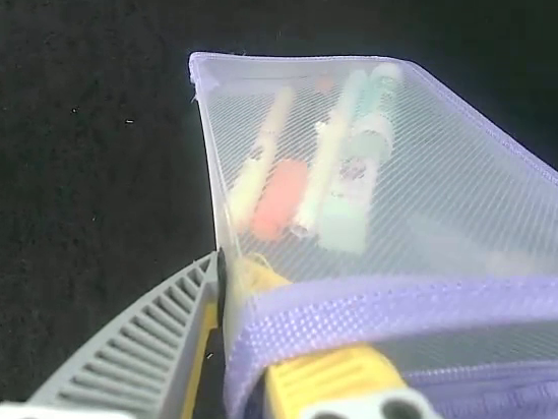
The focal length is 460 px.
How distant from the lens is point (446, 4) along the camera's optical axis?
34.8 centimetres

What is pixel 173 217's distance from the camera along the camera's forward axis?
11.62 inches

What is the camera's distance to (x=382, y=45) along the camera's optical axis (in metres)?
0.334

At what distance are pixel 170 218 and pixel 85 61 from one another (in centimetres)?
11.3

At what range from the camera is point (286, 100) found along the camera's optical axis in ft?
0.968

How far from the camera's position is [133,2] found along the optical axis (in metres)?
0.303

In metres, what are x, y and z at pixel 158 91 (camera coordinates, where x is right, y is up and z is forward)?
(-0.079, 0.077, 0.300)

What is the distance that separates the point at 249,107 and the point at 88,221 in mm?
122

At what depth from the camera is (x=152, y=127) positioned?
0.977 ft

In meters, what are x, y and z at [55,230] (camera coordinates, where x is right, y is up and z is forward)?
(-0.136, -0.013, 0.282)

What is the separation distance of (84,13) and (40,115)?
0.236ft

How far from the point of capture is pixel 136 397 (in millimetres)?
83

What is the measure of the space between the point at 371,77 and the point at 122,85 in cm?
16.6

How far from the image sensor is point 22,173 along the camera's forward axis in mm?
282

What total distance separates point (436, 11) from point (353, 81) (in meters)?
0.099

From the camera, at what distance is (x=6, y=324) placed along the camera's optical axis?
271mm

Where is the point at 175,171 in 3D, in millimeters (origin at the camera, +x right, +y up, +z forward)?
(-67, 25, 297)

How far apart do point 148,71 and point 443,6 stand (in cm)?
22.5
